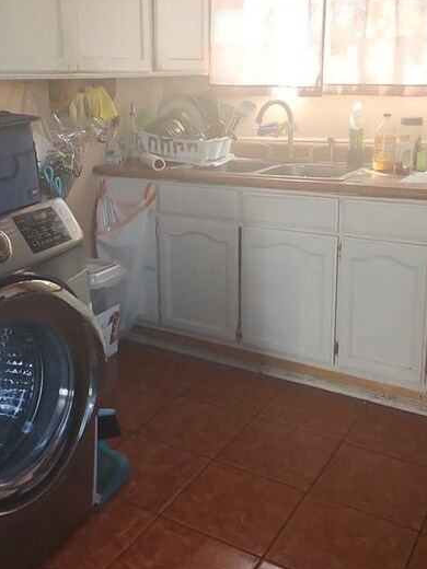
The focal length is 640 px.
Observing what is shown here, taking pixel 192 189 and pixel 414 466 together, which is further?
pixel 192 189

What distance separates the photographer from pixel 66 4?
7.01ft

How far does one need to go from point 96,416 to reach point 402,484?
987mm

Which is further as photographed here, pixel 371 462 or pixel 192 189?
pixel 192 189

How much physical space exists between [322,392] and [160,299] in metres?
0.81

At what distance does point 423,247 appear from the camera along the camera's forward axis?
90.1 inches

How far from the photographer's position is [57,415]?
67.7 inches

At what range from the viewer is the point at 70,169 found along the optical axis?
236cm

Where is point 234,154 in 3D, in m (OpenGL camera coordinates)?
(0.11, 0.64, -3.12)

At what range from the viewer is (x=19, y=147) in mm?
1664

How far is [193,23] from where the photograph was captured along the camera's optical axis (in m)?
2.92

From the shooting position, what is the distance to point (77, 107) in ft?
8.46

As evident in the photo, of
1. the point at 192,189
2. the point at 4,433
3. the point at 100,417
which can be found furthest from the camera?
the point at 192,189

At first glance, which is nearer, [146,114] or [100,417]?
[100,417]

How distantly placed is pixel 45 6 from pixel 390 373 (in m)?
1.81

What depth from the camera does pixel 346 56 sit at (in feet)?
9.06

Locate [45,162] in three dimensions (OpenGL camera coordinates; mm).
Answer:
(-619, 449, -2300)

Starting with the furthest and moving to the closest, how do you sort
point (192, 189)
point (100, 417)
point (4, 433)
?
point (192, 189) > point (100, 417) > point (4, 433)

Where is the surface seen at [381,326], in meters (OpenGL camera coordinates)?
(0.62, -0.15, -2.45)

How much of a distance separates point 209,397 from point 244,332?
0.32 meters

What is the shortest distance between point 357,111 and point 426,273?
2.98 feet

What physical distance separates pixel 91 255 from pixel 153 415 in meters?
0.85

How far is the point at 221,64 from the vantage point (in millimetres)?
3031
